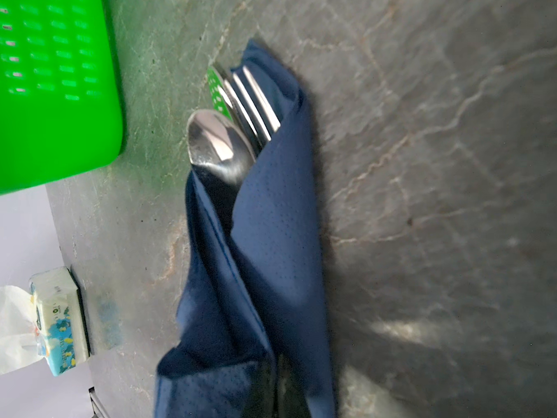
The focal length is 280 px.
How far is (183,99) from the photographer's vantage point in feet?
0.464

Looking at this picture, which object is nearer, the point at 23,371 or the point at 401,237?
the point at 401,237

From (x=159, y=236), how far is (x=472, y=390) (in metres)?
0.179

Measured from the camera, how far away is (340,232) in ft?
0.296

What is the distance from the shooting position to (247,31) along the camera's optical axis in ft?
0.342

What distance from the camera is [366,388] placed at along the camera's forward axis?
0.093 meters

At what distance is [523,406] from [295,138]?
0.278ft

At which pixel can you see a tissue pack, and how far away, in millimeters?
(59,319), 430 millimeters

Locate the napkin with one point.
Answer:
(272,241)

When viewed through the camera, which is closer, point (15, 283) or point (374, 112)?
point (374, 112)

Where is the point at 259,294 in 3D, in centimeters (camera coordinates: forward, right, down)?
(9.6, -0.7, 2.8)

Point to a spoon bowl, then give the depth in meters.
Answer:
[215, 140], 0.110 meters

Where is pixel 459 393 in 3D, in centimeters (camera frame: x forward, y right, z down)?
(7.3, 4.8, 4.6)

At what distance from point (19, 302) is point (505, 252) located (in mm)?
619

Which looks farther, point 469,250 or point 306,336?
point 306,336

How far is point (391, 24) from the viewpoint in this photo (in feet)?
0.232

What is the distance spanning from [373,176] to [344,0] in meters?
0.046

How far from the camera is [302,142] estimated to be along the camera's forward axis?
87 mm

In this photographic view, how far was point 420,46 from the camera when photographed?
0.220 feet

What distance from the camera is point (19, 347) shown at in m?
0.438
